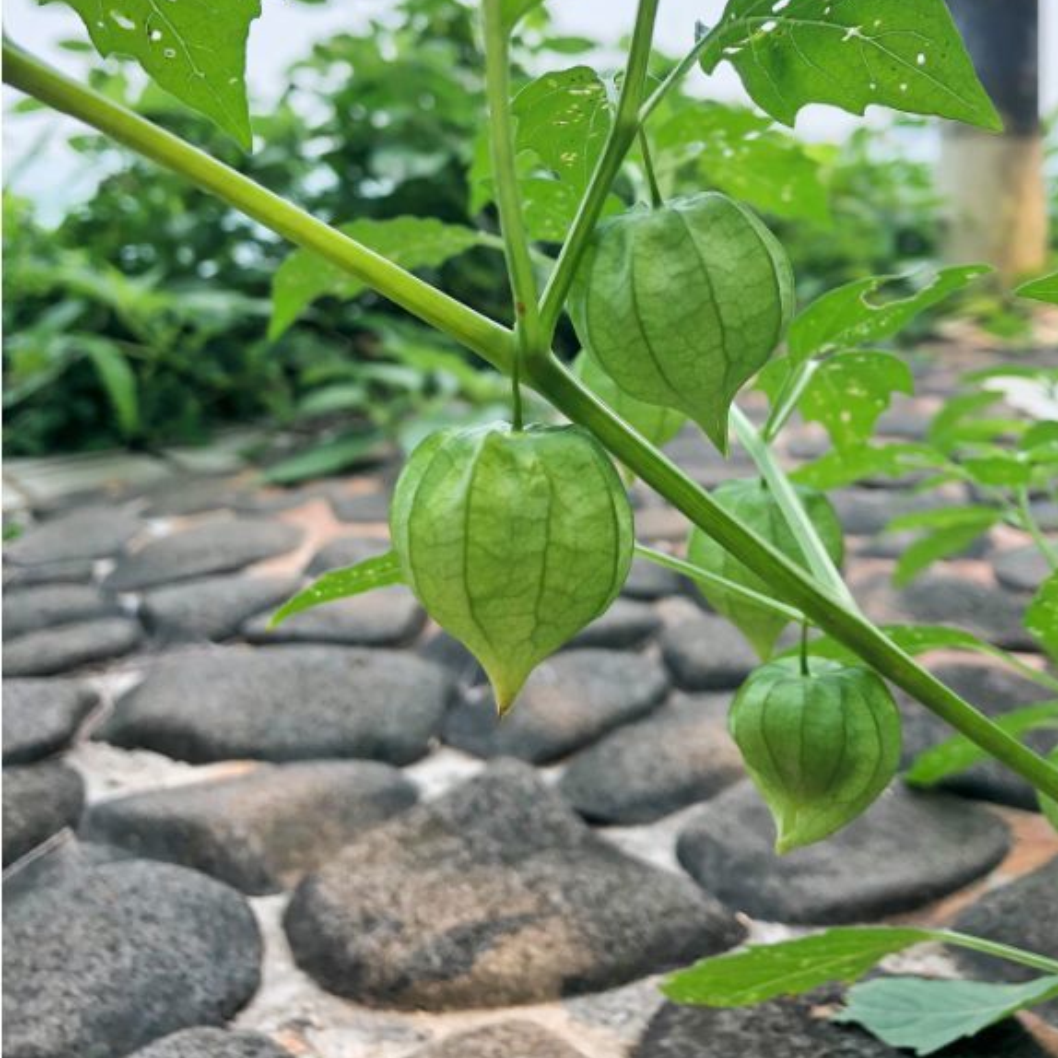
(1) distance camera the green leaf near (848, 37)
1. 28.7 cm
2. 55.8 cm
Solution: 1
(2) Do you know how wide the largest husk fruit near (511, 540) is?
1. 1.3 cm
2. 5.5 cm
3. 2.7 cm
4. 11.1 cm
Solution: 3
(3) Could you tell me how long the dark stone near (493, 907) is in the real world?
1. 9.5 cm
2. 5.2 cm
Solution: 1
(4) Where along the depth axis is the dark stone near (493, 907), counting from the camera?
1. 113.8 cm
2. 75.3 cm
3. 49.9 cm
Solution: 3
